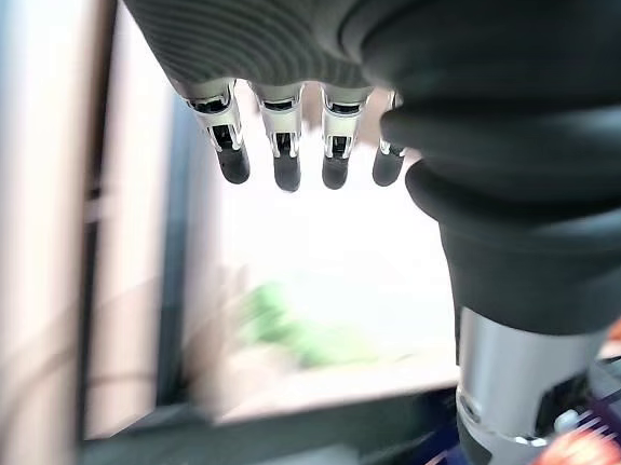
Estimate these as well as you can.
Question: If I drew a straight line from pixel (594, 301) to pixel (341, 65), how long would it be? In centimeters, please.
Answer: 7.4

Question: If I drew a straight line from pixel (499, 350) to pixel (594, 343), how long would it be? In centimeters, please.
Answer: 1.8

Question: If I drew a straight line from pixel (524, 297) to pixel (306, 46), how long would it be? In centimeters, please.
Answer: 6.9

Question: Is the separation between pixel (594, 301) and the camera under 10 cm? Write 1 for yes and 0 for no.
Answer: 1

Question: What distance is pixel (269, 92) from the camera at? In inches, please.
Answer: 4.7

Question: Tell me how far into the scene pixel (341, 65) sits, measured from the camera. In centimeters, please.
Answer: 8.4

